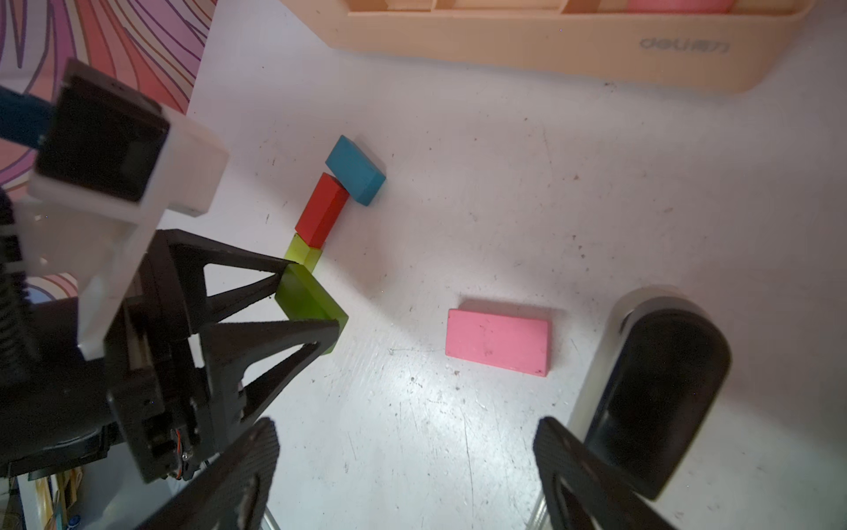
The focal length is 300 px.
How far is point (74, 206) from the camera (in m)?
0.094
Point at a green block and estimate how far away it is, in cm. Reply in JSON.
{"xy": [307, 298], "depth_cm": 20.2}
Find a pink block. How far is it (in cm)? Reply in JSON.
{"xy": [497, 342], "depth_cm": 17.7}
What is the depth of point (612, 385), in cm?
11.1
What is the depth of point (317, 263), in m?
0.287
